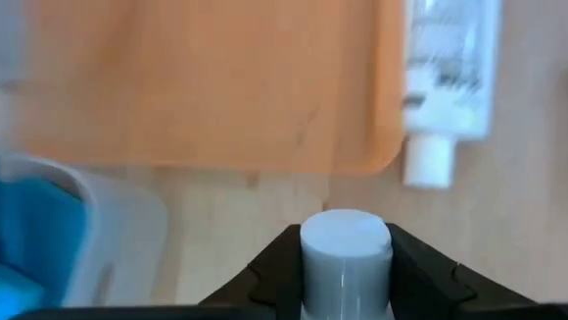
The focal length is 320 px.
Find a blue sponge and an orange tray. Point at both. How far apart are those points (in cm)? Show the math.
Blue sponge: at (19, 293), depth ≈ 17.0 cm
Orange tray: at (247, 84), depth ≈ 21.8 cm
Gap across the image ≈ 17.0 cm
Depth gap = 21.8 − 17.0 = 4.8 cm
Total distance = √(gap across the image² + depth gap²) = √(17.0² + 4.8²) = 17.7 cm
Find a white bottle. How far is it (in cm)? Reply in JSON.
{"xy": [454, 25], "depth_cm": 18.5}
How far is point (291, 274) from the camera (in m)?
0.073
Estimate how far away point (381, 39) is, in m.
0.215
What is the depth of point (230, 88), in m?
0.218
